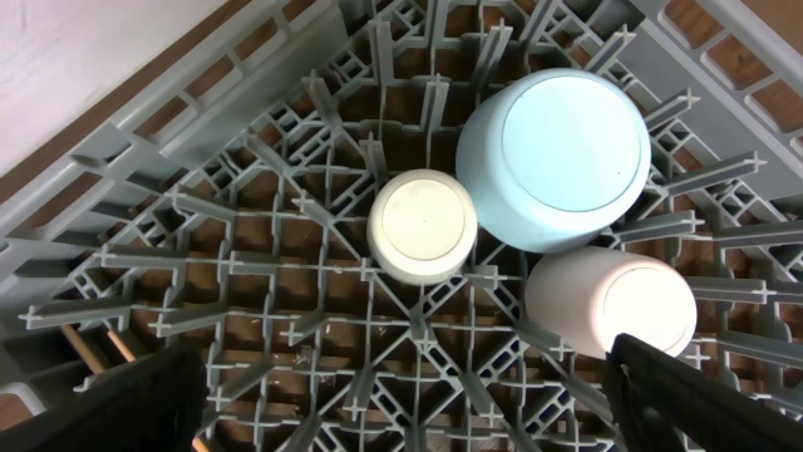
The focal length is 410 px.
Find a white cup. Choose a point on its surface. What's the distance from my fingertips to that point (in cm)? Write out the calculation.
Where the fingertips would meet: pixel (397, 373), depth: about 9.5 cm
White cup: pixel (604, 293), depth: about 22.0 cm
Ahead = object depth - fingertip depth = 22.0 - 9.5 = 12.5 cm
Right of the fingertips: about 11.2 cm
Down from the fingertips: about 0.3 cm
Total distance = sqrt(ahead^2 + right^2 + down^2) = sqrt(12.5^2 + 11.2^2 + 0.3^2) = 16.8 cm
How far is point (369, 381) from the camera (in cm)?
27.9
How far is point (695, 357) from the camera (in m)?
0.291
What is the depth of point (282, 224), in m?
0.324
